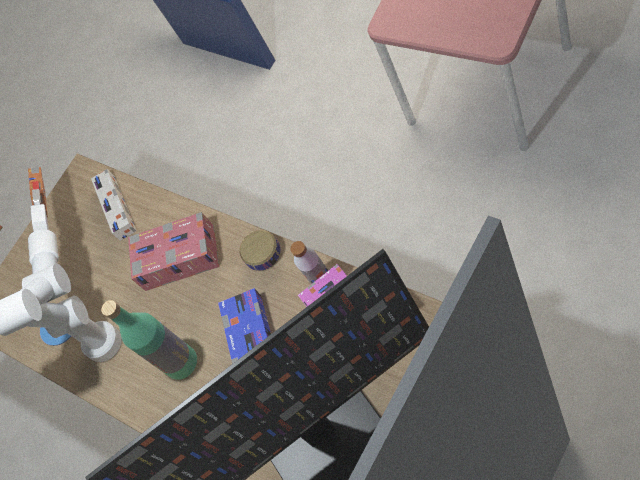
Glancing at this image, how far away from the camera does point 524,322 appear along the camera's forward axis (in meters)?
1.62

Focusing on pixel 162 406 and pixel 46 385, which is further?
pixel 46 385

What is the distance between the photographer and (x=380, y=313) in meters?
1.51

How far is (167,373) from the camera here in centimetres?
189.3

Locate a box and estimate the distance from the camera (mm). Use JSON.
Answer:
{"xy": [173, 252], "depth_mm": 1994}

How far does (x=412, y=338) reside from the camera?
1637 millimetres

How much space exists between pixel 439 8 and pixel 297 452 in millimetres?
1357

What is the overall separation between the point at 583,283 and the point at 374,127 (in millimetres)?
867

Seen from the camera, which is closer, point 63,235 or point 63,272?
point 63,272

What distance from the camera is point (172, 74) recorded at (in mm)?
3396

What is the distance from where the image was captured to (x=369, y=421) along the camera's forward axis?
5.710 feet

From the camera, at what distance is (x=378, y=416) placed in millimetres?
1739

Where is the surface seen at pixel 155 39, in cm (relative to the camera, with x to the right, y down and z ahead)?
(-62.8, -76.5, 350.8)

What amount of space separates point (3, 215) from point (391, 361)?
2141 mm

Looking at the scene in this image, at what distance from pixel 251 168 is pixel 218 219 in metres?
1.02

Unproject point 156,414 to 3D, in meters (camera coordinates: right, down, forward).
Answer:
(-0.338, 0.361, 1.903)

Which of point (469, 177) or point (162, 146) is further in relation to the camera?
point (162, 146)

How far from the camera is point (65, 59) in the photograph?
11.870 ft
